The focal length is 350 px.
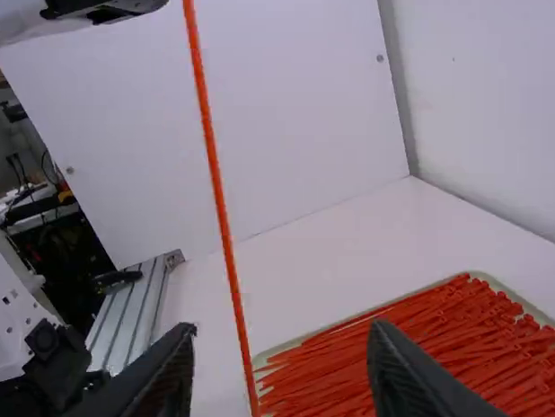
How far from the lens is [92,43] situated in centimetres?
69.0

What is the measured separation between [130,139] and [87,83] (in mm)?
134

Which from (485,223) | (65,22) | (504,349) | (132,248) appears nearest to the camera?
(65,22)

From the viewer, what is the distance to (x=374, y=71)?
0.815m

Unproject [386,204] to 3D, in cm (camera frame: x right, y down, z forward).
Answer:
(25.4, -0.9, 81.9)

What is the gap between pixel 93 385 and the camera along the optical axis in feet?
1.542

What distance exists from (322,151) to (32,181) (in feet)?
5.284

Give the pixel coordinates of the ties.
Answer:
(424, 350)

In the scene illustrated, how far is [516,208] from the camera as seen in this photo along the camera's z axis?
61.9 cm

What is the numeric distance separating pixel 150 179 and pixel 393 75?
61.6 cm

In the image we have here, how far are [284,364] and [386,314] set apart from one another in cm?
16.0

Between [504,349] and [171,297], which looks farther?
[171,297]

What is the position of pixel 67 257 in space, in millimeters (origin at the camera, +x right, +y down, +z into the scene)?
(-1065, 249, 1785)

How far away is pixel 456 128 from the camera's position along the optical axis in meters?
0.708

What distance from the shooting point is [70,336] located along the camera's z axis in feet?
1.225

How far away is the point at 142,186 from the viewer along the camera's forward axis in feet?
2.623

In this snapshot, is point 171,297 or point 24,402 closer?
point 24,402

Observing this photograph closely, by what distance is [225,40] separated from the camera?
733mm
